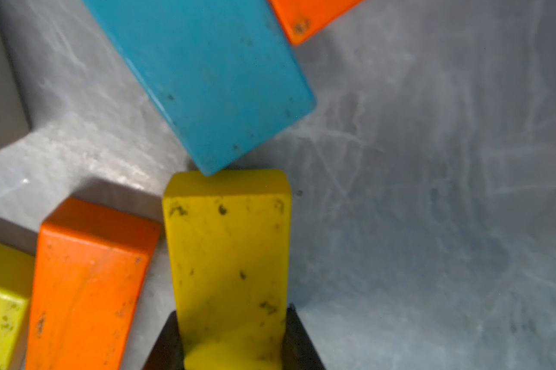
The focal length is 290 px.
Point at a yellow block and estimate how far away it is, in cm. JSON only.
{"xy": [229, 211], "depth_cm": 6.8}
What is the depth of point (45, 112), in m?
0.08
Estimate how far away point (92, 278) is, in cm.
8.0
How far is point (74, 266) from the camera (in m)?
0.08
